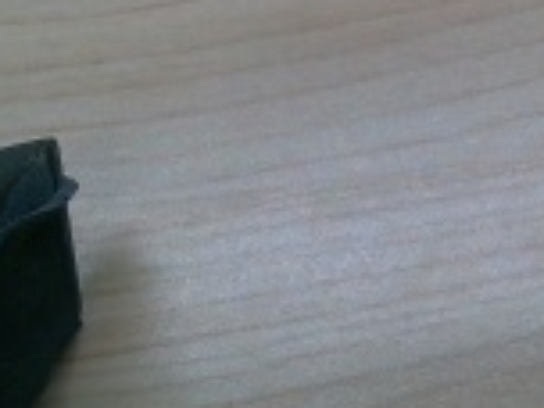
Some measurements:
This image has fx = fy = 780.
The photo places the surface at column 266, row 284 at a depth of 0.102 m.
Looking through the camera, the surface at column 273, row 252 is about 0.103 m away.
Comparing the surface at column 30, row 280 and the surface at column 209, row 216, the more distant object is the surface at column 209, row 216.
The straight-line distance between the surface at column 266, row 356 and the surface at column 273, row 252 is 0.013 m.
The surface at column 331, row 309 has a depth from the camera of 0.099 m.
